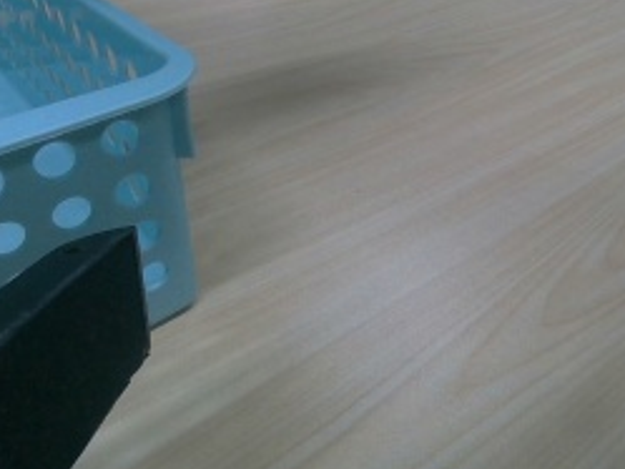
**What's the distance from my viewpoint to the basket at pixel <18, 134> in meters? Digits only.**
0.110

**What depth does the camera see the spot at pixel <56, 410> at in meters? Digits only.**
0.071

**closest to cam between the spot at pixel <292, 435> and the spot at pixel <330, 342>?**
spot at pixel <292, 435>

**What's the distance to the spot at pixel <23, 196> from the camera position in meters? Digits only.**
0.126

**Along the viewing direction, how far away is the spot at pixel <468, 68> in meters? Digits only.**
0.340

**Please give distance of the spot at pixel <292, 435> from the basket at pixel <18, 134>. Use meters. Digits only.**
0.097

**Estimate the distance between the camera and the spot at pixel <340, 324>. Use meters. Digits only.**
0.177

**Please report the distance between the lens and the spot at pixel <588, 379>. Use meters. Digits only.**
0.157

